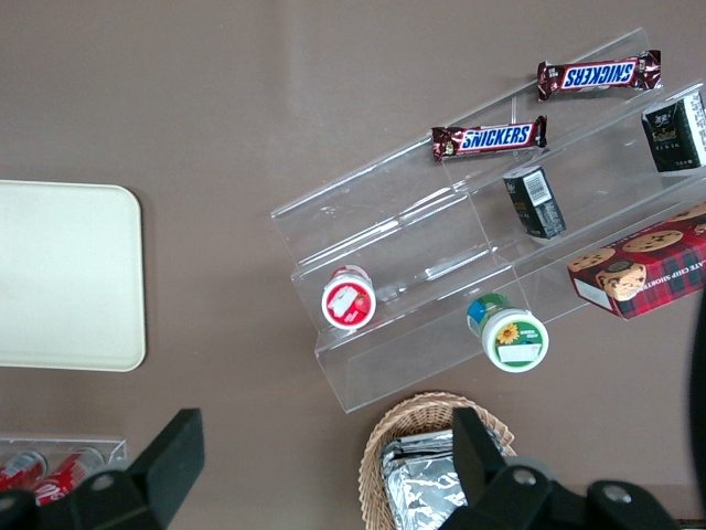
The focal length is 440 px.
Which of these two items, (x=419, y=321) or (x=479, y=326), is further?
(x=419, y=321)

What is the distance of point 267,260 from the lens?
0.58 meters

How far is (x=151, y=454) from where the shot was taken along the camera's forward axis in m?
0.11

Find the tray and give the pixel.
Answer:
(67, 276)

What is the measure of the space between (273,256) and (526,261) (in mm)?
318

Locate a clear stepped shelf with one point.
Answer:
[441,265]

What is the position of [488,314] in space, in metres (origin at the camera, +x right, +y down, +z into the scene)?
(0.109, 0.045, 0.373)

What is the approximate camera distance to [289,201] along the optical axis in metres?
0.57

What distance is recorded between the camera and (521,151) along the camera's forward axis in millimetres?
529

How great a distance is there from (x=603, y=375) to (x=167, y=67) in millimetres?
699

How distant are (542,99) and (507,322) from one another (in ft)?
1.07

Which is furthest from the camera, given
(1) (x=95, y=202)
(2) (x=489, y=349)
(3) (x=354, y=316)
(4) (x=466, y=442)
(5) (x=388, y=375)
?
(1) (x=95, y=202)

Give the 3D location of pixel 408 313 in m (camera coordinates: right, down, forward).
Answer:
(0.064, 0.067, 0.574)

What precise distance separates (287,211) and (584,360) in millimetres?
447

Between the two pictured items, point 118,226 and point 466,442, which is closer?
point 466,442

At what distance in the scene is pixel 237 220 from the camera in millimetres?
576

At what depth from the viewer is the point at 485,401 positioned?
0.61 meters

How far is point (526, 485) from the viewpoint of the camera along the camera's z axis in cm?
9.7

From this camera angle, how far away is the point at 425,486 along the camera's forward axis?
525mm
